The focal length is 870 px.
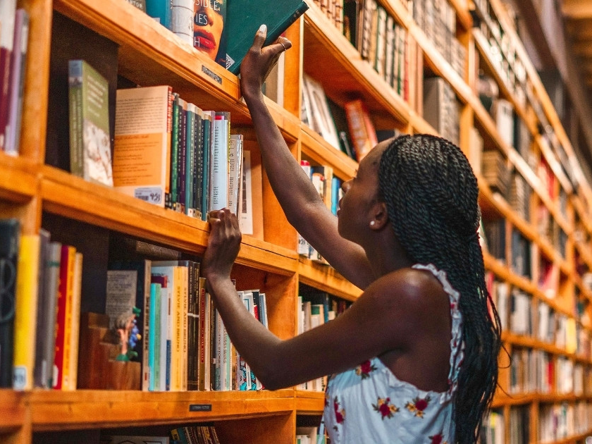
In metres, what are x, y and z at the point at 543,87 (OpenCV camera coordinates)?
(2.05, -1.11, 7.20)

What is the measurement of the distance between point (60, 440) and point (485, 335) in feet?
2.96

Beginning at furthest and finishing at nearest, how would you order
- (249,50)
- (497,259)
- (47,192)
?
(497,259), (249,50), (47,192)

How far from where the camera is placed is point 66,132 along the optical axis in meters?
1.72

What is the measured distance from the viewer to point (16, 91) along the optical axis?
4.76ft

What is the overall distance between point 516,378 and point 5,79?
4.45 meters

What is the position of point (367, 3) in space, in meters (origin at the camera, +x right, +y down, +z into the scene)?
(0.25, -0.78, 3.10)

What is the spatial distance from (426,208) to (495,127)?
344 cm

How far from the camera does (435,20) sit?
396cm

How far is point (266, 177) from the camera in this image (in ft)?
8.15

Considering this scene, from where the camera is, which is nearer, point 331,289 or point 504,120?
point 331,289

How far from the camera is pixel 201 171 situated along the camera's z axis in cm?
206

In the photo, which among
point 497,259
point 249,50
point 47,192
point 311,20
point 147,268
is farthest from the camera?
point 497,259

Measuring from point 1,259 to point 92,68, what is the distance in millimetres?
523

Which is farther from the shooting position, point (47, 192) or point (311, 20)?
point (311, 20)

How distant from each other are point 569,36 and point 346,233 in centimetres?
600

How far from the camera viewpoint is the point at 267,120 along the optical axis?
89.0 inches

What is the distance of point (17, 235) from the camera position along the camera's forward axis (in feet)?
4.64

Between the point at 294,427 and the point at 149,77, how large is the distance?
1028 millimetres

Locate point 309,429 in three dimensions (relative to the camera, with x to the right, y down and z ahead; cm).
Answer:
(4, 63, 267)

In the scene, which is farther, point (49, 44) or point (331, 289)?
point (331, 289)

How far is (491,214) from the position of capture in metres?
4.98

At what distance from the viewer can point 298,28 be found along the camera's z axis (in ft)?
8.45
